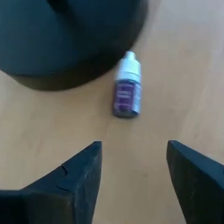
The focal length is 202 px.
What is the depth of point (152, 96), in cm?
14.3
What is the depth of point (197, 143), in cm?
12.7
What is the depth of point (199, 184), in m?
0.071
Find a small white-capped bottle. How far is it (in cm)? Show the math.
Location: (127, 93)
Opposite edges: (114, 84), (140, 85)
Size in pixels = sqrt((140 - 114)^2 + (85 - 84)^2) = 26 px
Actual size: about 1.7 cm
Distance = focal length * actual size / size in pixels = 202 * 1.7 / 26 = 13.2 cm
